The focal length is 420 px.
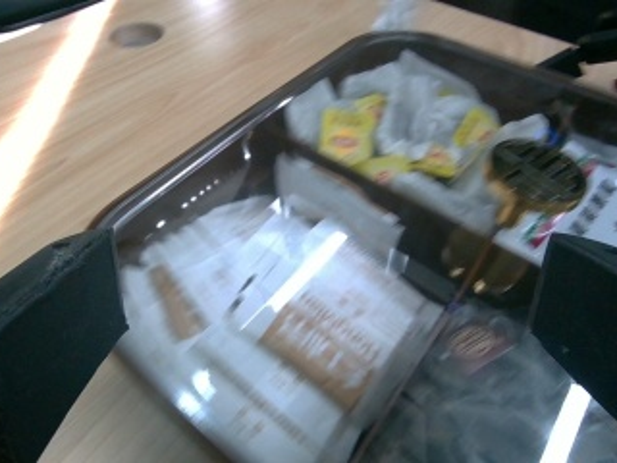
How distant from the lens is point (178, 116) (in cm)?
30.4

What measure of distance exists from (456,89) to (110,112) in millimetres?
242

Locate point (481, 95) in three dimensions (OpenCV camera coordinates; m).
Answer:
(0.107, -0.084, 0.265)

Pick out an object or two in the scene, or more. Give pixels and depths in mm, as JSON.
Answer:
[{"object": "gold knob", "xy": [536, 174], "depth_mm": 141}]

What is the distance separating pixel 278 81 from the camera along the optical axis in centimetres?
33.7

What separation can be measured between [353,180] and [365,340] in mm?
72

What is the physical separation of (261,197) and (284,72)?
16.5 cm

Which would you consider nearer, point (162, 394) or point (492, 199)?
point (162, 394)

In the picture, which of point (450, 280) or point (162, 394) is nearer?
point (162, 394)

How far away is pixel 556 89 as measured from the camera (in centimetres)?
24.0

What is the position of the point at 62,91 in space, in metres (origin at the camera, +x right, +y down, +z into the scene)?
(-0.195, -0.111, 0.320)

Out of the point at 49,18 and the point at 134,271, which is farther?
the point at 49,18

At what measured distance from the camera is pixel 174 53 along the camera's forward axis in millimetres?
361

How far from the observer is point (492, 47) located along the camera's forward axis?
384mm

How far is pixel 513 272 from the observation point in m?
0.170

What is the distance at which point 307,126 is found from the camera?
0.218 metres

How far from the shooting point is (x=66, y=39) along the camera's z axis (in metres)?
0.372

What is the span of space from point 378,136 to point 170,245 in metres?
0.122
